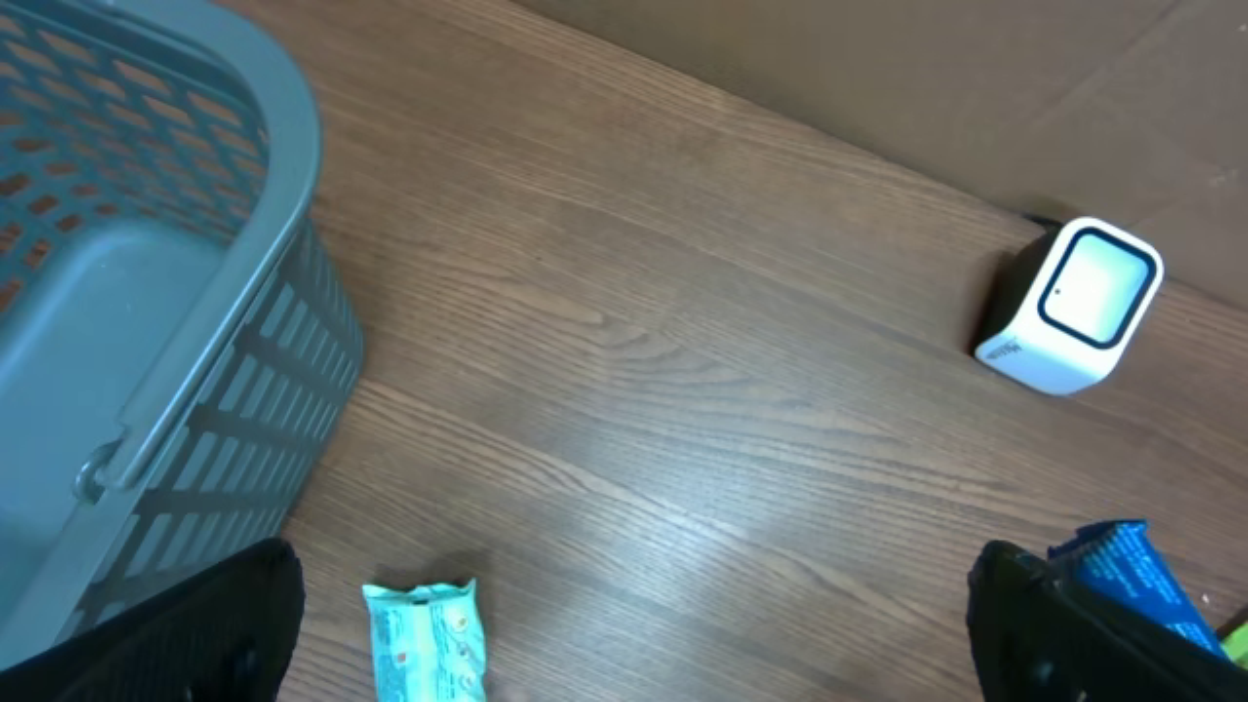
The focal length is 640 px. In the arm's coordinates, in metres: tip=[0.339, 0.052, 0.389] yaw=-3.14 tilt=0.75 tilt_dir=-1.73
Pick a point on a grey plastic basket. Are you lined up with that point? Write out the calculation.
Grey plastic basket: pixel (184, 342)
Where the gripper would land if lowered vertically: (548, 543)
Error right in the image ≈ -0.134 m
Error up in the image ≈ 0.067 m
Image right, in the arm's axes = (cos(yaw), sin(yaw)) = (cos(-3.14), sin(-3.14)) = (-1.000, -0.002)
Image up, in the arm's axes = (-sin(yaw), cos(yaw)) = (0.002, -1.000)
Move = error right · image right + error up · image up = -0.134 · (-1.000, -0.002) + 0.067 · (0.002, -1.000) = (0.134, -0.067) m
New position = tip + move = (0.339, 0.052) + (0.134, -0.067) = (0.473, -0.015) m
Length of the move = √(0.134² + (-0.067)²) = 0.150 m
Lined up (within 0.02 m)? 0.150 ≥ 0.02, so no
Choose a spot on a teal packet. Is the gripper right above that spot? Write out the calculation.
Teal packet: pixel (426, 623)
Where the gripper would land if lowered vertically: (548, 543)
Error right in the image ≈ -0.078 m
Error up in the image ≈ -0.050 m
Image right, in the arm's axes = (cos(yaw), sin(yaw)) = (cos(-3.14), sin(-3.14)) = (-1.000, -0.002)
Image up, in the arm's axes = (-sin(yaw), cos(yaw)) = (0.002, -1.000)
Move = error right · image right + error up · image up = -0.078 · (-1.000, -0.002) + (-0.050) · (0.002, -1.000) = (0.078, 0.050) m
New position = tip + move = (0.339, 0.052) + (0.078, 0.050) = (0.417, 0.102) m
Length of the move = √(0.078² + 0.050²) = 0.093 m
Lined up (within 0.02 m)? 0.093 ≥ 0.02, so no
